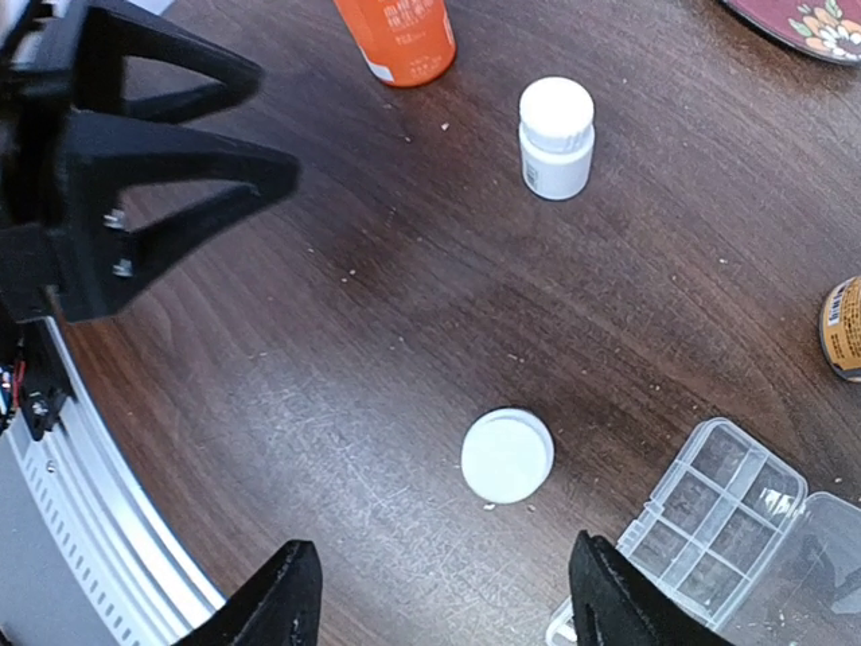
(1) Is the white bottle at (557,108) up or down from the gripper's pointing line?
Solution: up
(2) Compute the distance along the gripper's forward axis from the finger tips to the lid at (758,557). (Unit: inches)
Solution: 1.4
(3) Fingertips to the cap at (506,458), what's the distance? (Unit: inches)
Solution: 2.1
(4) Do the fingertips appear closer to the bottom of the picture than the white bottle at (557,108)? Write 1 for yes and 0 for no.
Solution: 1
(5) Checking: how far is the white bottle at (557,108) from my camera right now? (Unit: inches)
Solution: 6.3
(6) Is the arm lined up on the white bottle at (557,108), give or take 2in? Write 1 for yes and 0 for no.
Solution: 0
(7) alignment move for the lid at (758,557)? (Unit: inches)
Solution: right by 5.8 / down by 3.0
